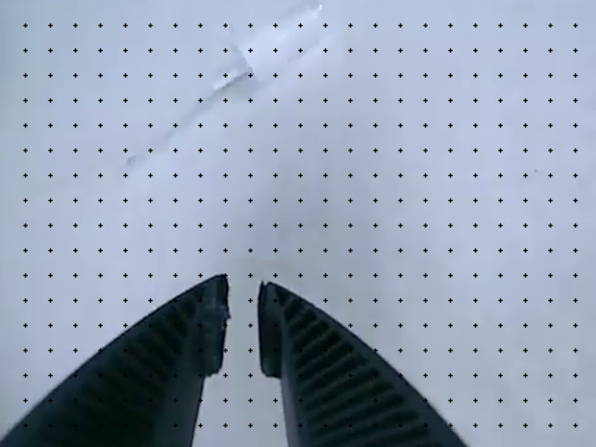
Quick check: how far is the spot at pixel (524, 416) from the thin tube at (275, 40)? 19.5 centimetres
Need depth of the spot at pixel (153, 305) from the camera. The camera is 24.5 centimetres from the spot at pixel (153, 305).
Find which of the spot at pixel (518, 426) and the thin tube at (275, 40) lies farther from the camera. The thin tube at (275, 40) is deeper.
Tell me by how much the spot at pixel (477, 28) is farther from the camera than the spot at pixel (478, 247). Estimated 4.5 centimetres.
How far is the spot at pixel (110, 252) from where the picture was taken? I'd say 26.4 centimetres.
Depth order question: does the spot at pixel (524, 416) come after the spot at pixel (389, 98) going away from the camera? no
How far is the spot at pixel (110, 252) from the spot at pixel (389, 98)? Roughly 13.8 centimetres in a straight line.
